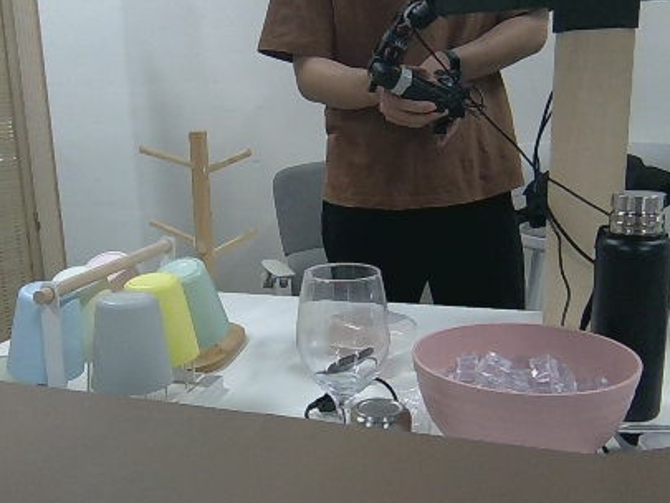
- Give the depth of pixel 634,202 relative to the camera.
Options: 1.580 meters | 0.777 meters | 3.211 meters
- 0.777 meters
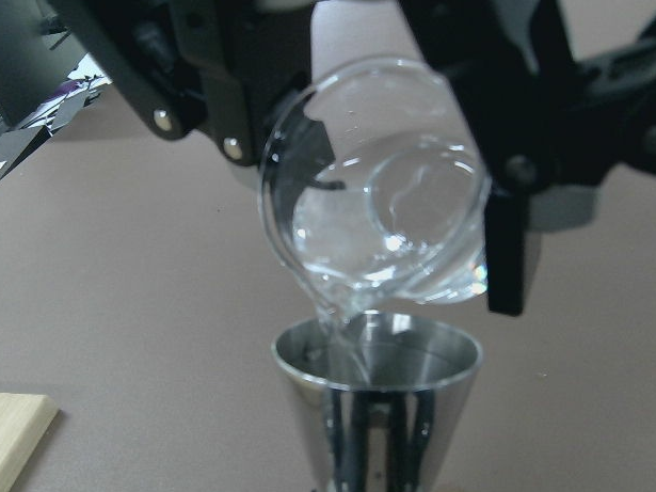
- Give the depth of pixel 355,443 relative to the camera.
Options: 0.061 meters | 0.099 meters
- 0.099 meters
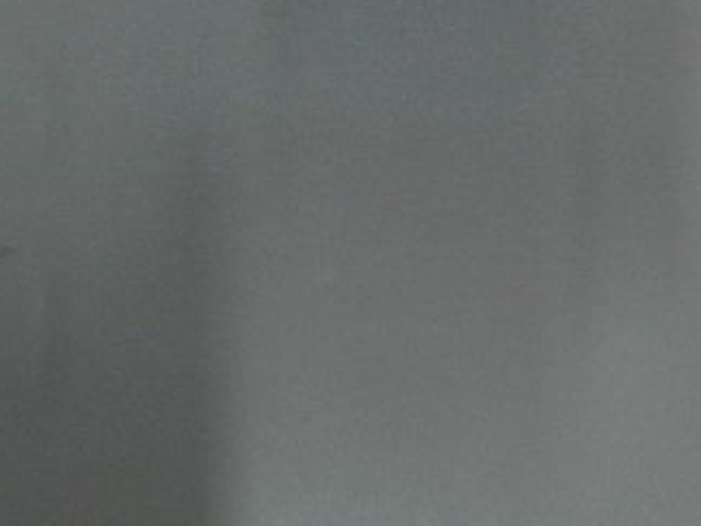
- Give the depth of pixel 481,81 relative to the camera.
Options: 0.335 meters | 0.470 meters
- 0.335 meters
